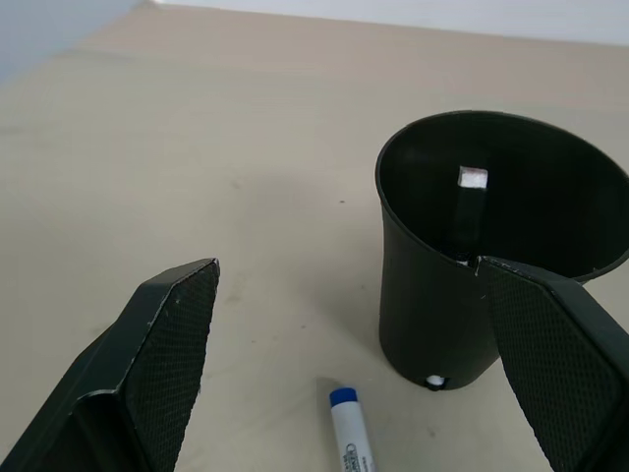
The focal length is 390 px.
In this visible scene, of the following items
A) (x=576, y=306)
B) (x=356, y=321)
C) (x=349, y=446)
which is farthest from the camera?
(x=356, y=321)

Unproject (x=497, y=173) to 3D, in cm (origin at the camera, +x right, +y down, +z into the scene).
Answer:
(8.6, -3.0, 18.1)

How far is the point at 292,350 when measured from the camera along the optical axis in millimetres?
196

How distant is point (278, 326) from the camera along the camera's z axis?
20.5 centimetres

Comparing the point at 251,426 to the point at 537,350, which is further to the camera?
the point at 251,426

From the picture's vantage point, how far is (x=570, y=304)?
6.8 centimetres

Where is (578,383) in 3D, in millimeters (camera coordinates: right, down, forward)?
(43, 24, 63)

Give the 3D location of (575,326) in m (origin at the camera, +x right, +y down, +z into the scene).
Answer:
(0.044, 0.015, 0.064)

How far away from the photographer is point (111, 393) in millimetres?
55

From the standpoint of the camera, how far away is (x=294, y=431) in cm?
17.0

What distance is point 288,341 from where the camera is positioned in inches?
7.85

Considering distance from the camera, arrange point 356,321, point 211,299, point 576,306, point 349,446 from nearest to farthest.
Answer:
point 576,306
point 211,299
point 349,446
point 356,321

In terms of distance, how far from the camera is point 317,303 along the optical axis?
215 mm

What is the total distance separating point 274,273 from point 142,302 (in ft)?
0.52

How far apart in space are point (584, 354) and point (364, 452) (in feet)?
0.40

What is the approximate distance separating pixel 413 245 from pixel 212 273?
0.06 meters

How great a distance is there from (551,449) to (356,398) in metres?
0.11

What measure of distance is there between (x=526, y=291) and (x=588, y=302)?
1.2 centimetres

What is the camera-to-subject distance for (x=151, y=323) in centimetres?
6.5

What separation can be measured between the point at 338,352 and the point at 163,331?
14.1 centimetres

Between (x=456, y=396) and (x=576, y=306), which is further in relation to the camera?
(x=456, y=396)

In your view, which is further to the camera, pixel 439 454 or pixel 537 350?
pixel 439 454

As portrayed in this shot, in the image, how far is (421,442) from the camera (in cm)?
16.7
